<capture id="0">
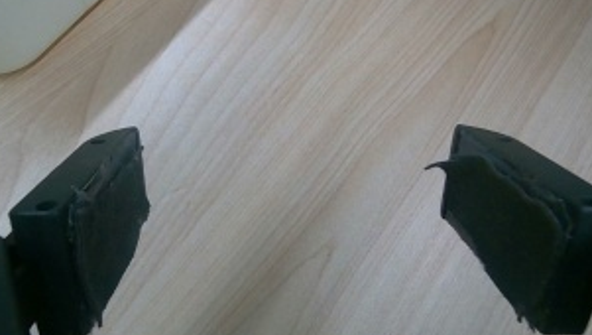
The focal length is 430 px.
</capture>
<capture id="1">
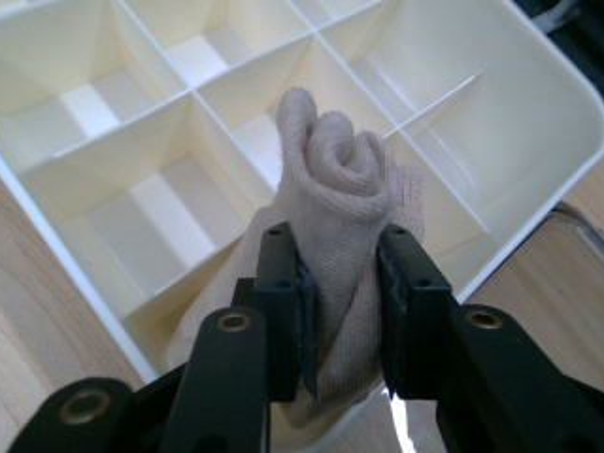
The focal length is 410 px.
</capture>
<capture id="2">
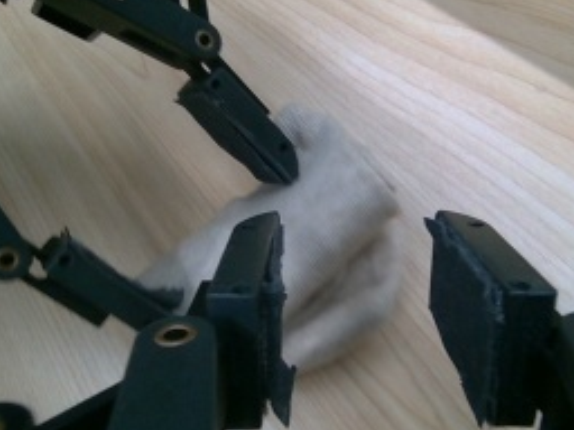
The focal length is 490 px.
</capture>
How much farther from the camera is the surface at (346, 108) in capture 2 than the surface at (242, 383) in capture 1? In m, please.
0.143
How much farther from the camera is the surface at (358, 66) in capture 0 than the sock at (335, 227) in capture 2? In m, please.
0.089
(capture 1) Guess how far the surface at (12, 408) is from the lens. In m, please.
0.148
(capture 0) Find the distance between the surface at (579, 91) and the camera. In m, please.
0.214
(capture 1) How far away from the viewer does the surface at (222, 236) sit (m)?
0.187
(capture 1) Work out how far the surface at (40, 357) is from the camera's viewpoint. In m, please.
0.156
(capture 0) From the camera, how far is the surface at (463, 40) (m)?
0.216
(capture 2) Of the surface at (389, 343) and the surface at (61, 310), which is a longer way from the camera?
surface at (61, 310)
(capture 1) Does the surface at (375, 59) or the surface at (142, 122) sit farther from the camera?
surface at (375, 59)
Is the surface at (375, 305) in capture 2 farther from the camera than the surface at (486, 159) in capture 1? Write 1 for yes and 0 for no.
0
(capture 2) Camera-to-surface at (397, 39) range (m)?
0.206
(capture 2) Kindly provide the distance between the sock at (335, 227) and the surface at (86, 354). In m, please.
0.112
